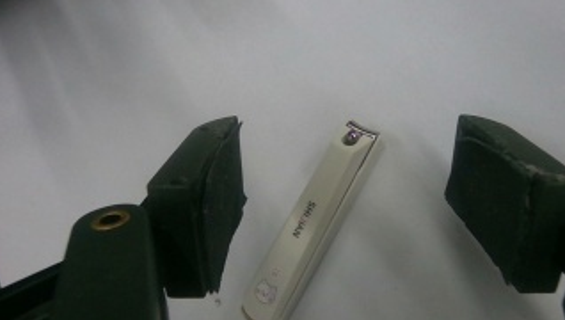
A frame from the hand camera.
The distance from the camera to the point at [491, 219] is eight centimetres.
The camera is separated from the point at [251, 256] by thirteen centimetres.
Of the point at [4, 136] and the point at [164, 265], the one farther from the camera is the point at [4, 136].
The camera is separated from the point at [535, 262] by seven centimetres.
